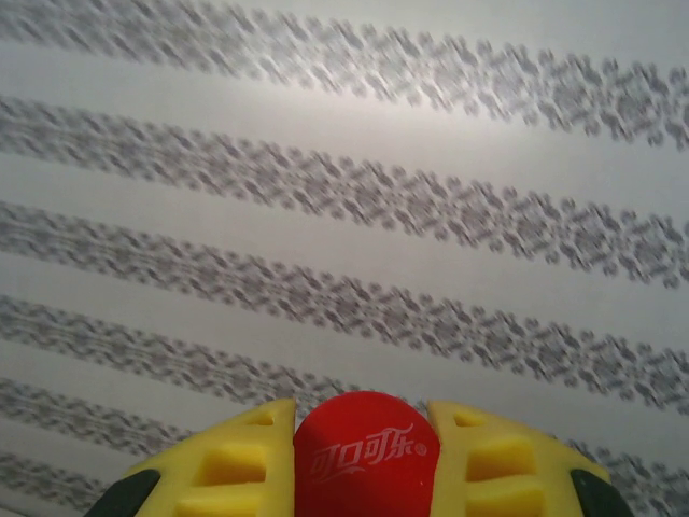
Estimate the camera's range to the spot at (266, 318). (Unit: cm)
Answer:
Roughly 53.0 cm.
Estimate the camera's range to the spot at (96, 203). (Unit: cm)
Answer:
Roughly 53.4 cm.
Estimate the camera's range to the spot at (379, 217). (Unit: cm)
Answer:
Roughly 47.6 cm.
